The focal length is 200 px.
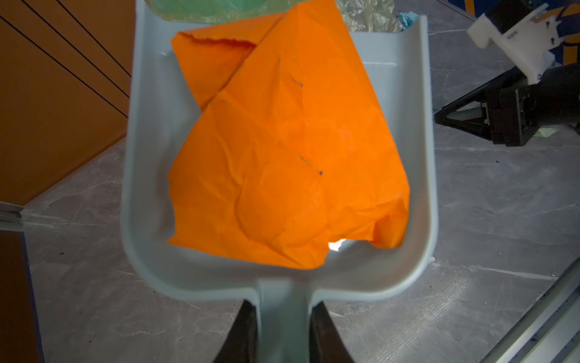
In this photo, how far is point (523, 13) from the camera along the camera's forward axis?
20.6 centimetres

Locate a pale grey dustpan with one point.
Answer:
(141, 157)

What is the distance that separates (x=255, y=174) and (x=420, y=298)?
0.38 metres

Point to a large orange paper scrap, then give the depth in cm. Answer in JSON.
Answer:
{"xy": [282, 141], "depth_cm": 7.0}

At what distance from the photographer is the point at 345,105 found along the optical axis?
0.08 m

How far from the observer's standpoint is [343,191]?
7.4 centimetres

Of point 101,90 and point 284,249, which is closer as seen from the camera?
point 284,249

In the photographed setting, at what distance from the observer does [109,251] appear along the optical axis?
0.41 meters

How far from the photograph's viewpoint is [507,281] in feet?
1.03

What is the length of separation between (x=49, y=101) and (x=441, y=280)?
766mm

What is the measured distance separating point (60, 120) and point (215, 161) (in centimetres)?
57.4

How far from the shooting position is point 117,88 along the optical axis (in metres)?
0.45

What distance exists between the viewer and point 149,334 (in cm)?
35.2

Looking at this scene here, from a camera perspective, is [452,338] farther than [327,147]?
Yes

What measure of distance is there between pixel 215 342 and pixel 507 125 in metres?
0.49

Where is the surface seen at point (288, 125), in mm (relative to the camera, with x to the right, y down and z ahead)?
(2, -17, 70)

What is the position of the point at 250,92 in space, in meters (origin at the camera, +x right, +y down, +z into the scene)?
(-0.012, -0.028, 0.071)

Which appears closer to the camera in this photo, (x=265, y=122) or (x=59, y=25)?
(x=265, y=122)

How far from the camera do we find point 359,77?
8.1 cm
